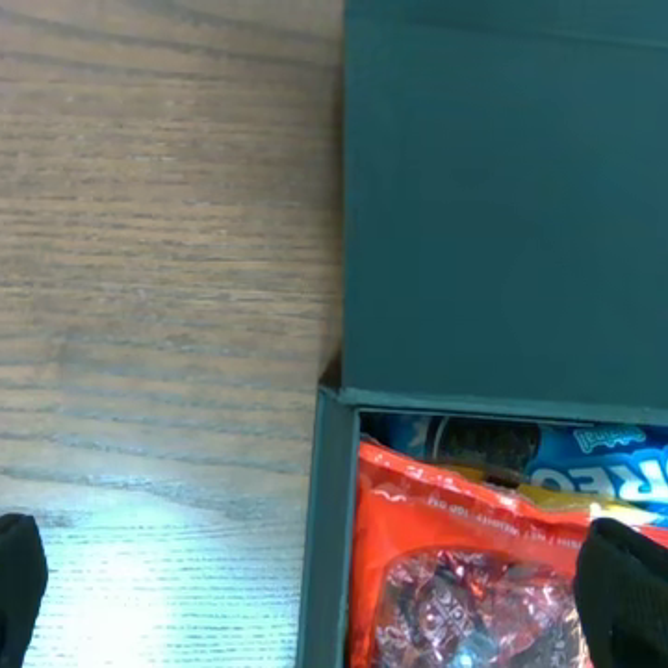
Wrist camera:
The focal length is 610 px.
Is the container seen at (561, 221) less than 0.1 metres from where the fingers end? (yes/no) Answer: no
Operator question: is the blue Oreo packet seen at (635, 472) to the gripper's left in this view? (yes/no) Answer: no
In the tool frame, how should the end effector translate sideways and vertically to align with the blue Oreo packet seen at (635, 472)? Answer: 0.126 metres to the right / 0.075 metres down
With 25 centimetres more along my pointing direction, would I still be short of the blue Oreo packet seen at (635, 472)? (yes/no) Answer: no
